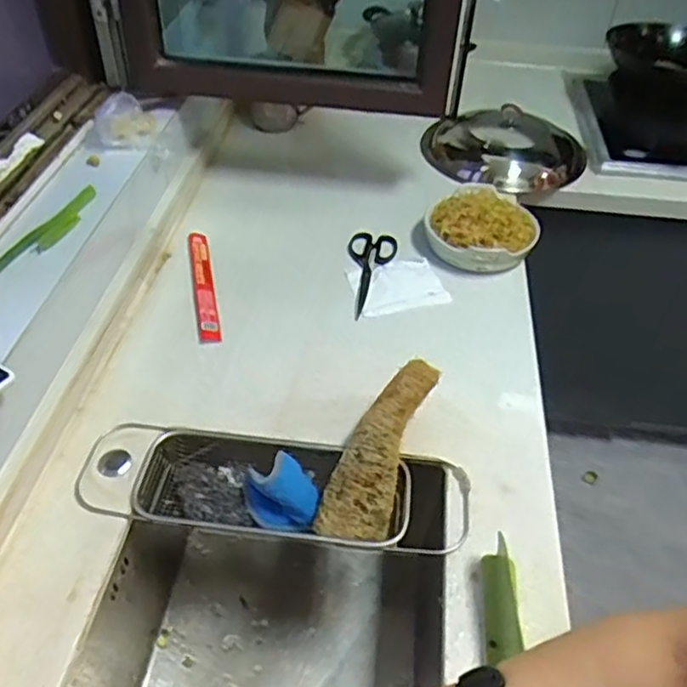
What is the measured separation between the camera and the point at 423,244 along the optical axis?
100.3 centimetres

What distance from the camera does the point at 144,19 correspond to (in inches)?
36.39

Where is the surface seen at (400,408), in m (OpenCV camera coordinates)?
(0.064, 0.073, 0.740)

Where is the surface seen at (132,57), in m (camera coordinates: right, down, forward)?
(-0.314, -0.425, 0.978)

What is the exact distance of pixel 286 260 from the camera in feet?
3.289

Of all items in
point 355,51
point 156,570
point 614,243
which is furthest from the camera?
point 355,51

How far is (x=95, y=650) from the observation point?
2.213 ft

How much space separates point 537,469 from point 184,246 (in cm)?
60.1

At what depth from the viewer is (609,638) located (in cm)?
36.8

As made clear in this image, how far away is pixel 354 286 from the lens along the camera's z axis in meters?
0.963

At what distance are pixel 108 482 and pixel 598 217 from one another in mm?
1013

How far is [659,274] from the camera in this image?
1.369 metres

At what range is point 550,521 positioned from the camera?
0.717 metres

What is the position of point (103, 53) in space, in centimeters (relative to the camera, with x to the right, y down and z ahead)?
(-36.6, -44.2, 100.2)

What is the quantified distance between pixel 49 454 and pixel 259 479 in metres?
0.245

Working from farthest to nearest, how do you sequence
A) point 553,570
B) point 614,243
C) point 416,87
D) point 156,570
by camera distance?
1. point 614,243
2. point 416,87
3. point 156,570
4. point 553,570

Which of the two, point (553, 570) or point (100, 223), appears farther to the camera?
point (100, 223)

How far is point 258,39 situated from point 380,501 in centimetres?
89.3

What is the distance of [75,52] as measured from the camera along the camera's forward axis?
99.5cm

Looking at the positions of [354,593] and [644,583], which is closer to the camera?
[354,593]

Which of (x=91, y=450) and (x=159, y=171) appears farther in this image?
(x=159, y=171)

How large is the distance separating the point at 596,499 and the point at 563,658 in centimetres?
137.0

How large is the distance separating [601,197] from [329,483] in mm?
855
